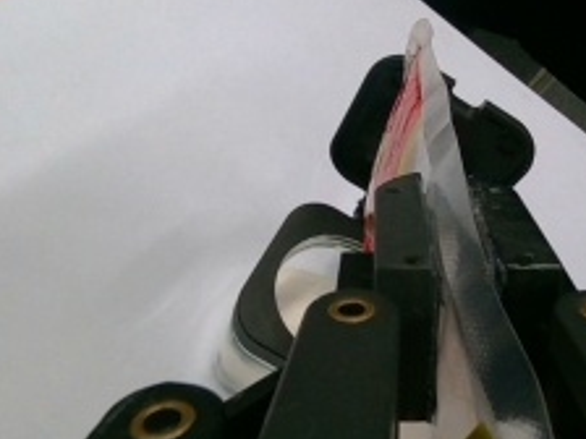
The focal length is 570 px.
If I'm looking through this camera, how far away is the spot at x=105, y=145? Report lengths in millimetres. No need to be exact. Format: JSON
Answer: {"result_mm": 343}
How far into the scene is the spot at x=521, y=416, counting from the camera? Report lengths in millimetres. No need to be exact. Format: JSON
Answer: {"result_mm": 67}
Which one is less deep in the scene, the spot at x=511, y=351 or the spot at x=58, y=64? Format: JSON
Answer: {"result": "spot at x=511, y=351"}
What's the depth to the spot at x=134, y=205? Report lengths in millimetres. No need to be exact. Format: JSON
Answer: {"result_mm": 329}
